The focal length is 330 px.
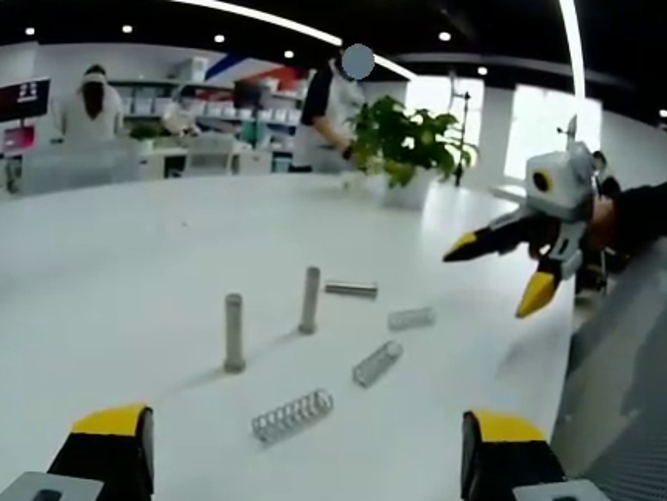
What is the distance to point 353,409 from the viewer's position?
0.662ft

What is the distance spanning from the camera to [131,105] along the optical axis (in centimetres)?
355.4

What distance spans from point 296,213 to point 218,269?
35.3cm

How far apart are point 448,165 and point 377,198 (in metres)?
0.266

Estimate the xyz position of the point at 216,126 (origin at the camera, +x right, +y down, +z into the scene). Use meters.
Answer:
(-1.597, -1.725, 4.147)

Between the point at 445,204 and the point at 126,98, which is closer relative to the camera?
the point at 445,204

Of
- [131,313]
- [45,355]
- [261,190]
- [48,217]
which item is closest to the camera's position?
[45,355]

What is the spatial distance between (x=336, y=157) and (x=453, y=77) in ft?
13.506

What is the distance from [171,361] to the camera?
0.216 meters

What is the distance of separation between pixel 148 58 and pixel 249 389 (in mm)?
5044

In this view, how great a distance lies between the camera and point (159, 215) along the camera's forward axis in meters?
0.601

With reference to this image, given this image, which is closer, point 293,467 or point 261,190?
point 293,467

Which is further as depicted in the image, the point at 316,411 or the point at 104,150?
the point at 104,150

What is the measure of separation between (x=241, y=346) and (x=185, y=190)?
2.597ft

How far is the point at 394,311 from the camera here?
0.341 m

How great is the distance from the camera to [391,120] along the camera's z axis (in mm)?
874

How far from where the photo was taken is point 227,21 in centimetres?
383.1

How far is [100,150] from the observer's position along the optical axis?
3.432 feet

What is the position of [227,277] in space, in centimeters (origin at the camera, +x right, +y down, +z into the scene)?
(-12.3, 3.2, 37.1)

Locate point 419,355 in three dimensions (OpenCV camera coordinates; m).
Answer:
(0.075, 0.091, 0.271)

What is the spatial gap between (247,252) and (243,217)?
21.1cm

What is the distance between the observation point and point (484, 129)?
433.1cm

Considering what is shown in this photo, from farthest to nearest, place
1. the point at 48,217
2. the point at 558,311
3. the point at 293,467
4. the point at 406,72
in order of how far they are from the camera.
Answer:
1. the point at 406,72
2. the point at 48,217
3. the point at 558,311
4. the point at 293,467
